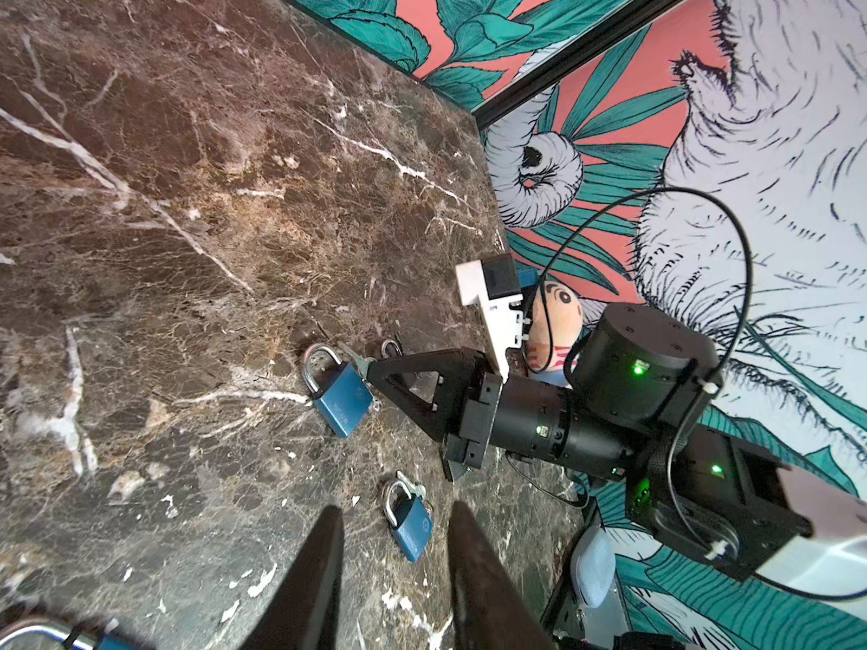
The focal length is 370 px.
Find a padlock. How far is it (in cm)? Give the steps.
Pixel: (342, 400)
Edge pixels: (313, 401), (358, 373)
Size in the image = √((358 − 313)² + (401 − 373)²) = 53 px
True size ≈ 4.3 cm
Distance from the camera = focal length × true size / size in the image = 370 × 4.3 / 53 = 30.0 cm
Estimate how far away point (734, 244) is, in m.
0.528
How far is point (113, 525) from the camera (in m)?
0.187
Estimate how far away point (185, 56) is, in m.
0.275
